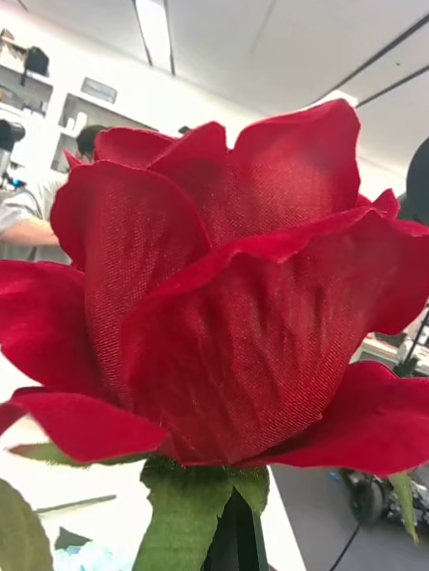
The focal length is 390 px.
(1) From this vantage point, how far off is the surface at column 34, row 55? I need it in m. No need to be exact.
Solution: 4.7 m.
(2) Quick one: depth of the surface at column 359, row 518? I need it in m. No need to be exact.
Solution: 2.0 m.
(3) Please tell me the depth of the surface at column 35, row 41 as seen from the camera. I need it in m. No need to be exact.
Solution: 4.7 m.
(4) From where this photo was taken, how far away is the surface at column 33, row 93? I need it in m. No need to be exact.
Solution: 4.8 m.
